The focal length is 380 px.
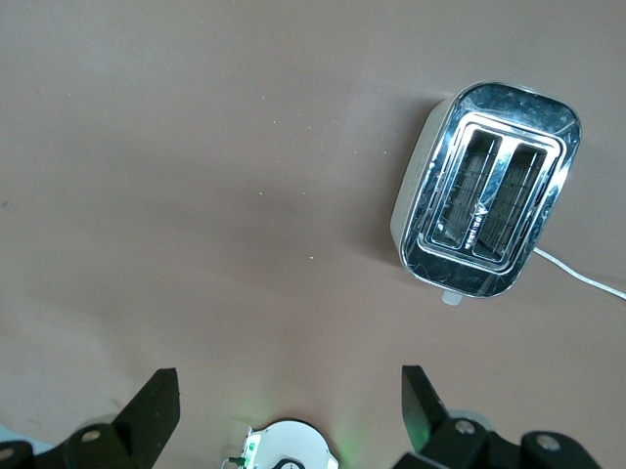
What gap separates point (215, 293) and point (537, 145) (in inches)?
21.80

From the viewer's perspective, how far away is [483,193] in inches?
17.19

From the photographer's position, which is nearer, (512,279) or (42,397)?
(512,279)

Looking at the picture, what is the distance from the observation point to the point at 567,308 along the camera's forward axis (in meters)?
0.631

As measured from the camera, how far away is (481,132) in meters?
0.426

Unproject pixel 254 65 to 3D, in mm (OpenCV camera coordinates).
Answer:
(-96, -270, 598)

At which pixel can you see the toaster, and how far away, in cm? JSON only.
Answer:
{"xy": [486, 216], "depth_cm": 44.1}

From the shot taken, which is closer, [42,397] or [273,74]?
[273,74]

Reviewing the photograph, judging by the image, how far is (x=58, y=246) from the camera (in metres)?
0.710

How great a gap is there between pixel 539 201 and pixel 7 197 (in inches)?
34.34

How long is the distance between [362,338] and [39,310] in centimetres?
63.9

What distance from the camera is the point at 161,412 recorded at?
13.2 cm

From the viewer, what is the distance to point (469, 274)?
45.9 cm

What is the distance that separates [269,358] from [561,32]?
709mm

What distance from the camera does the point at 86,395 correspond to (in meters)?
0.783

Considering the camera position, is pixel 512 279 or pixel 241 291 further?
pixel 241 291

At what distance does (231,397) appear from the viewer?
0.745 meters

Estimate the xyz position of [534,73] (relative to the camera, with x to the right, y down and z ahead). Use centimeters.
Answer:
(32.6, -24.2, 55.7)
